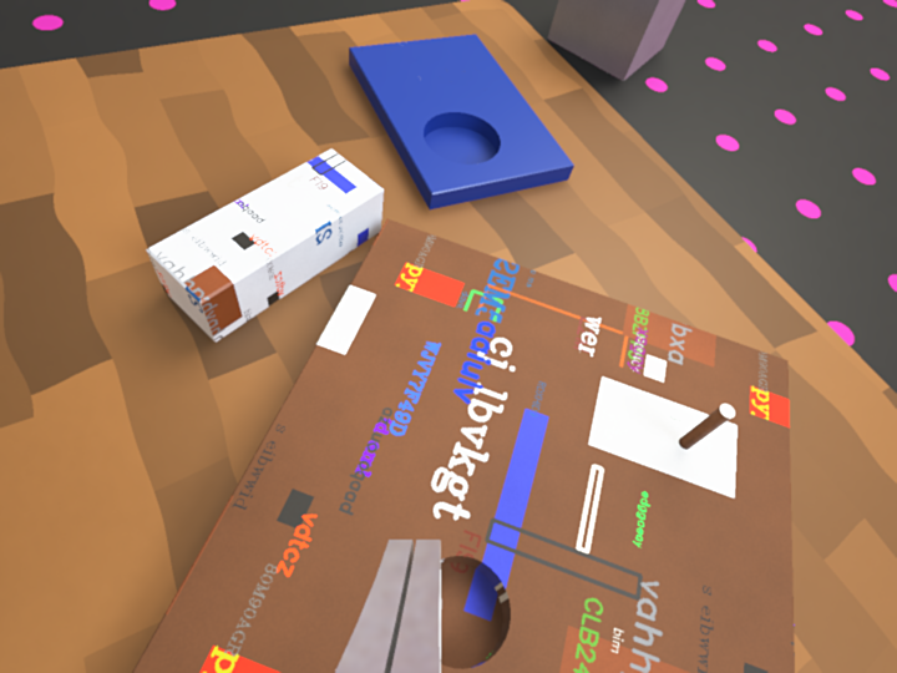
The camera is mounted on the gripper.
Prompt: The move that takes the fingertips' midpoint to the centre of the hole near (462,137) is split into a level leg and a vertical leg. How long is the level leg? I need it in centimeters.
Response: 21

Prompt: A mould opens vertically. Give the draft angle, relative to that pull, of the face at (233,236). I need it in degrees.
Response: 90

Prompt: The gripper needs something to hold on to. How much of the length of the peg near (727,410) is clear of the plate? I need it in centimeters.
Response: 3

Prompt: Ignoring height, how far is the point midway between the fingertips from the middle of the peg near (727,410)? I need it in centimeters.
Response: 11

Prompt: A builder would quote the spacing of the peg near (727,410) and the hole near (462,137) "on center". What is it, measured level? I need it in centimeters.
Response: 17

